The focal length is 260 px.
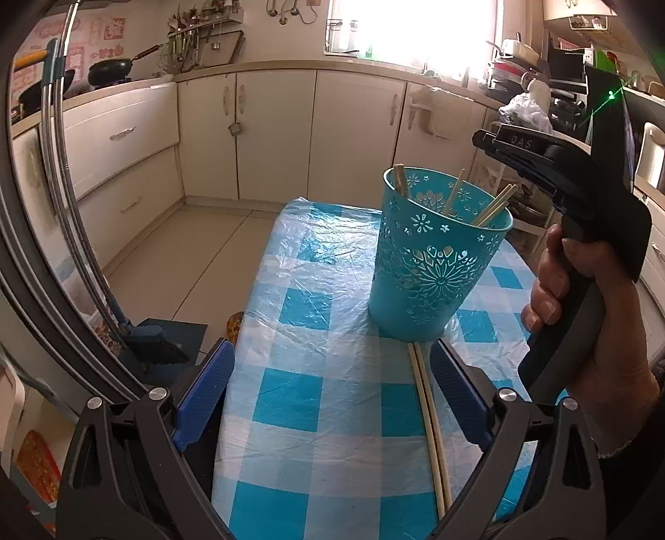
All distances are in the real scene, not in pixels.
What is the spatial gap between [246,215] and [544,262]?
132.2 centimetres

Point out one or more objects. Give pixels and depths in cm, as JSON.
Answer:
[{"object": "blue checked table", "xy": [316, 308], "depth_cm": 29.5}, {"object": "teal cut-out utensil holder", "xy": [432, 266], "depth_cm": 19.4}]

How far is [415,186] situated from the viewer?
26.7 centimetres

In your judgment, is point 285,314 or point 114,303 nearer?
point 285,314

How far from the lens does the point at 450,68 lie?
1083 mm

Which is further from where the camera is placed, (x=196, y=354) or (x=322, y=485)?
(x=196, y=354)

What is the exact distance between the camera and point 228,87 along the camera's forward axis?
868 millimetres

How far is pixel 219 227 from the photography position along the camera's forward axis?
117.2cm

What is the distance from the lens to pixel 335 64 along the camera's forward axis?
0.789 meters

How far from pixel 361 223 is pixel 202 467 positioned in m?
0.422

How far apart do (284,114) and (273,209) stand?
49.7 cm

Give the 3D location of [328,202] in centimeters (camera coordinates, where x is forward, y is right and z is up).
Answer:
(121.4, -1.0, 32.9)

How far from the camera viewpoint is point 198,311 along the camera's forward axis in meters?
0.786

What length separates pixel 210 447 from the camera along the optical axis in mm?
167

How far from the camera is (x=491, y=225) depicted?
0.223 metres

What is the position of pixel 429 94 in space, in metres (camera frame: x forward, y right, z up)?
(0.730, 0.367, 0.650)

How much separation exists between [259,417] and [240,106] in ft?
3.917

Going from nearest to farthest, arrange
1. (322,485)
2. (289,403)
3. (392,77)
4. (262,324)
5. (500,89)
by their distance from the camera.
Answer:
(322,485), (289,403), (262,324), (392,77), (500,89)
